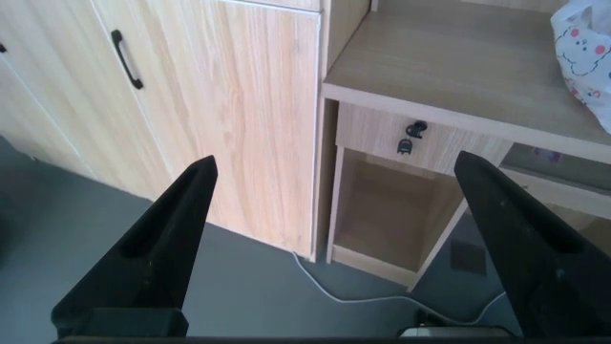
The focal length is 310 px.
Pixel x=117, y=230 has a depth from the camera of 116.2 centimetres.
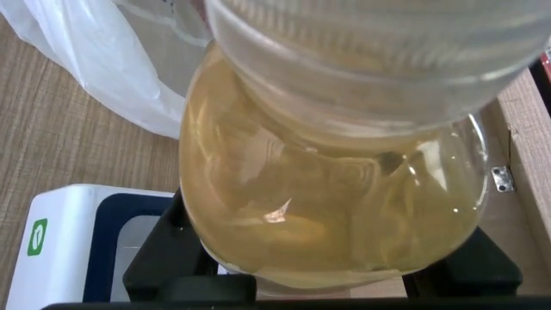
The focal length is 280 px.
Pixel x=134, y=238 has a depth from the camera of 14.5 centimetres.
